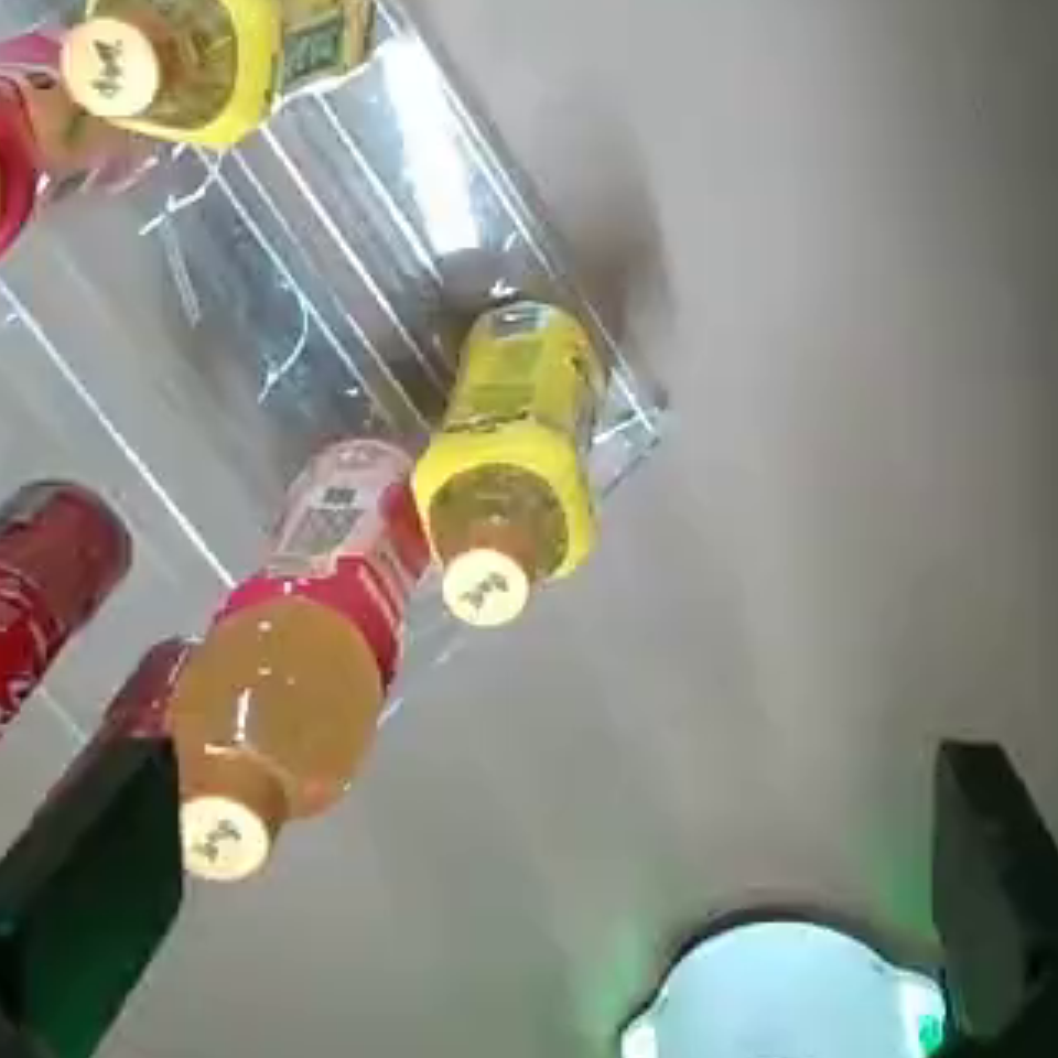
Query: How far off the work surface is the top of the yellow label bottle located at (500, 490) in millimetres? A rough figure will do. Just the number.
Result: 221
